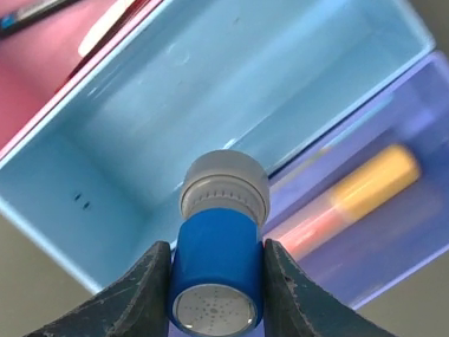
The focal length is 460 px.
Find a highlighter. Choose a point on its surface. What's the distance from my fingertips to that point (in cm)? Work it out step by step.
Where the fingertips would meet: pixel (217, 253), depth ≈ 14.9 cm
Highlighter: pixel (390, 172), depth ≈ 23.4 cm
Ahead = object depth - fingertip depth = 23.4 - 14.9 = 8.5 cm
Right of the fingertips ≈ 8.5 cm
Down from the fingertips ≈ -3.0 cm
Distance = √(ahead² + right² + down²) = √(8.5² + 8.5² + (-3.0)²) = 12.4 cm
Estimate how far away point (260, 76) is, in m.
0.234
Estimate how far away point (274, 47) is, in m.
0.228
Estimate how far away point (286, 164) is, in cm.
17.9
